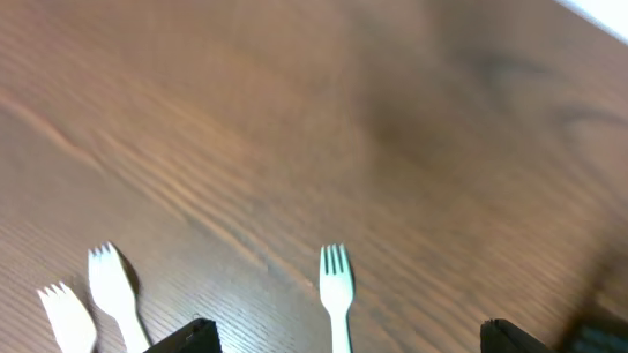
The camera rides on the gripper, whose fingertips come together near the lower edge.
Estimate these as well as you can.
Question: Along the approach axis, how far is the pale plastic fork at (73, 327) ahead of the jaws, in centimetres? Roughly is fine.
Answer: 15 centimetres

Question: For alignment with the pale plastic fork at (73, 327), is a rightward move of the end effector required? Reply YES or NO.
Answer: NO

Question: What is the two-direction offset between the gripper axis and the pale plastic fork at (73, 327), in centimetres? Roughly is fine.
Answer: left 21 centimetres, then down 14 centimetres

